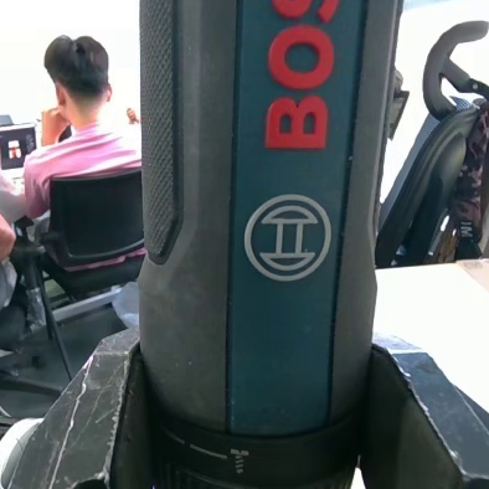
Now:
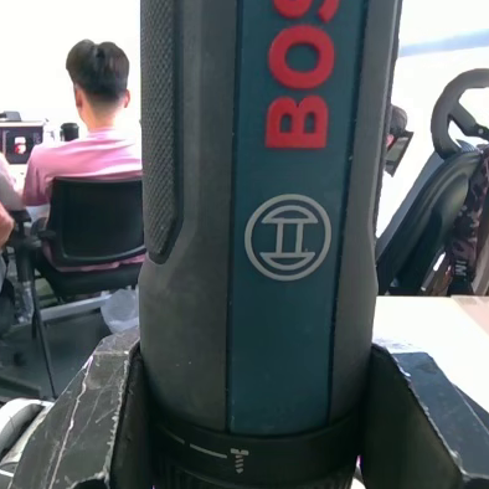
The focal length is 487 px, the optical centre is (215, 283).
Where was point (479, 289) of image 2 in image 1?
[487, 249]
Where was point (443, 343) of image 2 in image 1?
[451, 313]
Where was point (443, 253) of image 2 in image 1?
[447, 216]
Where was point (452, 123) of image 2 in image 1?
[444, 81]
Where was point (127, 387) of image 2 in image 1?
on the gripper
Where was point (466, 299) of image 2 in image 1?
[471, 264]
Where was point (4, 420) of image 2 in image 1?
[12, 442]
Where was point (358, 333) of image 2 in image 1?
on the gripper
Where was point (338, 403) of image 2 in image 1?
on the gripper
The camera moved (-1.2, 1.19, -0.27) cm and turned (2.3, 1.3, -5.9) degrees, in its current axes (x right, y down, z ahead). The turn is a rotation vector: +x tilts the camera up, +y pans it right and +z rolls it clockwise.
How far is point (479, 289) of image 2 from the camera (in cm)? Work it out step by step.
Match in image 1: (487, 249)
Lens distortion: small
Corrected for the turn = (487, 249) rotated by (-2.3, -1.3, 5.9) degrees = (473, 296)
Parallax in y = 296 - 289 = 7 px, too small to triangulate
Depth by eye ≈ 92.2 cm
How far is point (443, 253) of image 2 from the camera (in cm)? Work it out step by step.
Match in image 1: (447, 216)
Lens distortion: small
Corrected for the turn = (447, 216) rotated by (-2.3, -1.3, 5.9) degrees = (437, 260)
Parallax in y = 260 - 253 = 7 px, too small to triangulate
Depth by eye ≈ 93.4 cm
